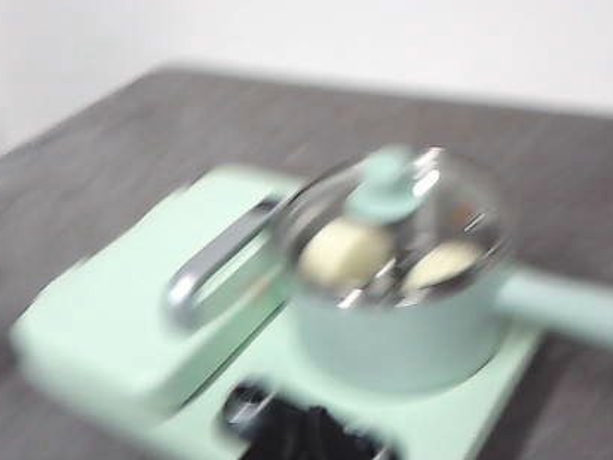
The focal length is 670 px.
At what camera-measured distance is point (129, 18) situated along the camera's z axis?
1180mm

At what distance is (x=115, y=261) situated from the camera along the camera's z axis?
0.56 meters

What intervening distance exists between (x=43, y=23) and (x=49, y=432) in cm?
102.4

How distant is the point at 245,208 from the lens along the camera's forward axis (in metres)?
0.59

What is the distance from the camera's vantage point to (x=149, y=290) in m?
0.52

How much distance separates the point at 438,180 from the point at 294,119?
478mm

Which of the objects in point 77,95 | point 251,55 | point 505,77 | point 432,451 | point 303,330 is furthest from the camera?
point 77,95

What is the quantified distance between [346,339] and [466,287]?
8.1 cm

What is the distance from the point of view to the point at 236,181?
2.068 ft

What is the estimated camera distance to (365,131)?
0.86 meters

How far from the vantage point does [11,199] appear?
866 mm

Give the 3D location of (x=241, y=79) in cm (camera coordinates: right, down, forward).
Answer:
(-10.3, -23.7, 107.3)

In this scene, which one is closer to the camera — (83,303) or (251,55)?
(83,303)

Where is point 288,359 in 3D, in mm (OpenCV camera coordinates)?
(-13, 94, 478)

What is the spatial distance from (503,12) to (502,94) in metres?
0.10

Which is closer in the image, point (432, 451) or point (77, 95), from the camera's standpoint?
point (432, 451)

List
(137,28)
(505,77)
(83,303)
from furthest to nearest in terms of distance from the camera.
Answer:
(137,28), (505,77), (83,303)

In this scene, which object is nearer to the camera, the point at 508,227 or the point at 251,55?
the point at 508,227

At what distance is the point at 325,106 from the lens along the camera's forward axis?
943mm

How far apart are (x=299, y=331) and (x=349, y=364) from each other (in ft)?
0.16

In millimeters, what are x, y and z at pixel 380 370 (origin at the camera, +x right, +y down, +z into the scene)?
(47, 90, 422)

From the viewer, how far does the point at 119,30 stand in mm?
1212

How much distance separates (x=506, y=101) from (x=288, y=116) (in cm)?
28.7
